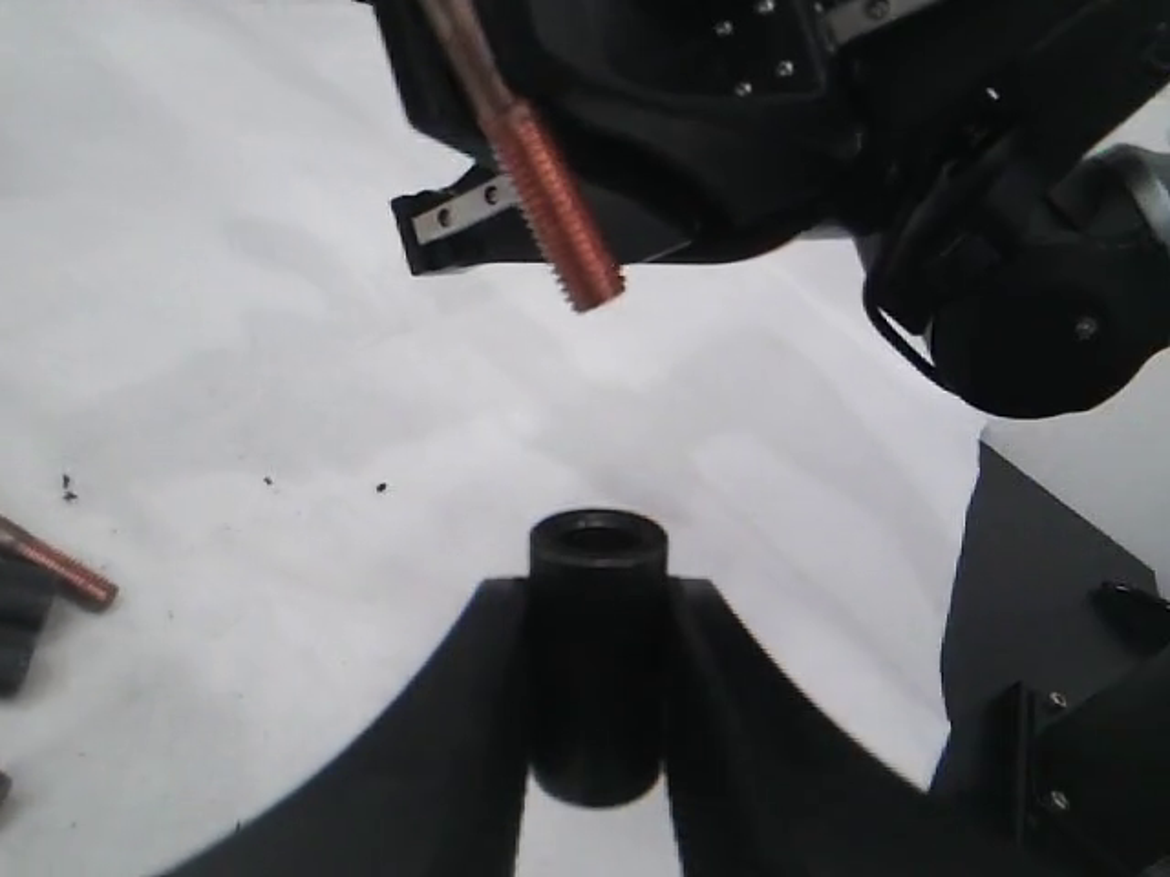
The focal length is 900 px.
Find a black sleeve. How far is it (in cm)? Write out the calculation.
Pixel: (595, 680)
Endpoints: (598, 510), (598, 808)
Span in pixels = 808 - 510 = 298 px
Real span ≈ 3.5 cm
Distance from the camera = focal length × real span / span in pixels = 900 × 3.5 / 298 = 10.6 cm
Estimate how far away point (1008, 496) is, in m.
0.632
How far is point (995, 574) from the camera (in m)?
0.535
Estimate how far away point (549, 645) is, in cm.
10.3
